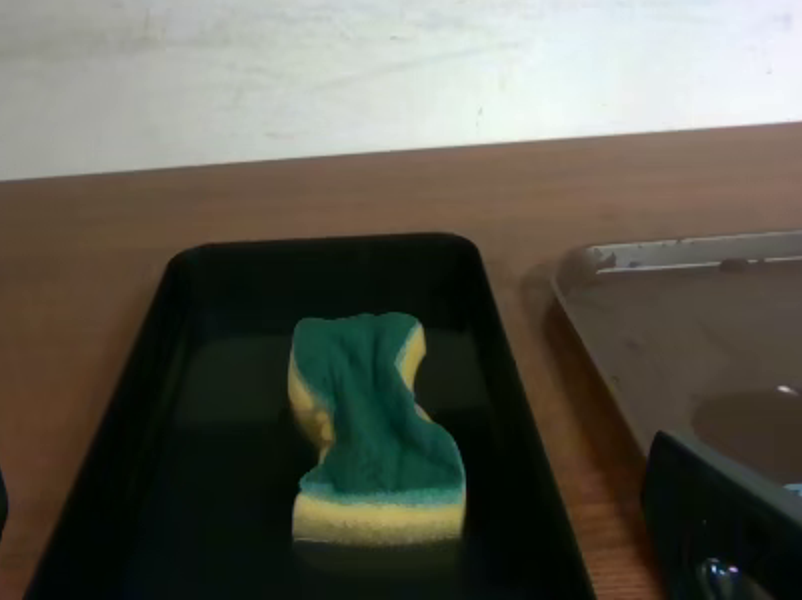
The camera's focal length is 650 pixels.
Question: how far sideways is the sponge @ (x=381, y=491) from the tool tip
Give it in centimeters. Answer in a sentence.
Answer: The side offset from the fingertips to the sponge @ (x=381, y=491) works out to 2.1 centimeters right.

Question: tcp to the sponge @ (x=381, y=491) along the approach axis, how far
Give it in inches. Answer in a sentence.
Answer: Depth-wise, along the approach, the sponge @ (x=381, y=491) lies in front of the fingers by 4.5 inches.

